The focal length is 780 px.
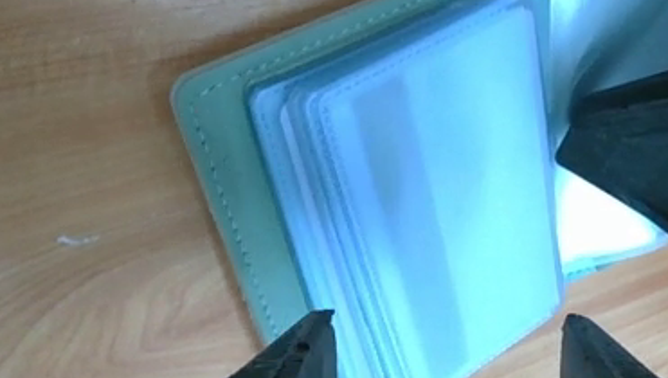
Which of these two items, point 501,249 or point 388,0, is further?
point 501,249

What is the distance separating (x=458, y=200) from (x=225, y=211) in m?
0.051

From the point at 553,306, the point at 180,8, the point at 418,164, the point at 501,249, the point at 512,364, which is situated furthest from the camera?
the point at 512,364

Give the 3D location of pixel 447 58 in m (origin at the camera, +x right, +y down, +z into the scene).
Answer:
(0.024, -0.027, 0.161)

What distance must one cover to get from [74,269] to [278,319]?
0.047 m

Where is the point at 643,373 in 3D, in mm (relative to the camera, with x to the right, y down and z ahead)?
(45, 27, 107)

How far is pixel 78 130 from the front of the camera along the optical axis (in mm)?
145

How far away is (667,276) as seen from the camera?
0.263 meters

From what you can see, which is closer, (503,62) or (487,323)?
(503,62)

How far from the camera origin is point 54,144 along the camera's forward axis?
144mm

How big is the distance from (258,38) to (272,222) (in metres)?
0.039

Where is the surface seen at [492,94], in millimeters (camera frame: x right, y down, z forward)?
(35, -21, 170)

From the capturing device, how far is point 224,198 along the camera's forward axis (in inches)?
6.42

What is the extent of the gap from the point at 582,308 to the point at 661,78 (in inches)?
3.59

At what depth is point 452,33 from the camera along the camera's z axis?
0.524 feet

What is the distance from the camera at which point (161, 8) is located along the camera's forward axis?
143mm

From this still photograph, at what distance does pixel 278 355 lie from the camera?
0.390 feet

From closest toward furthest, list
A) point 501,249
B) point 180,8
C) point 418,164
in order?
point 180,8, point 418,164, point 501,249

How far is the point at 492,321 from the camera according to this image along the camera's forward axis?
197mm

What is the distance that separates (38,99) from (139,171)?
0.072ft

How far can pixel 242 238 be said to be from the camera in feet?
0.553

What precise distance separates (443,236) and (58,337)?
8.3 centimetres
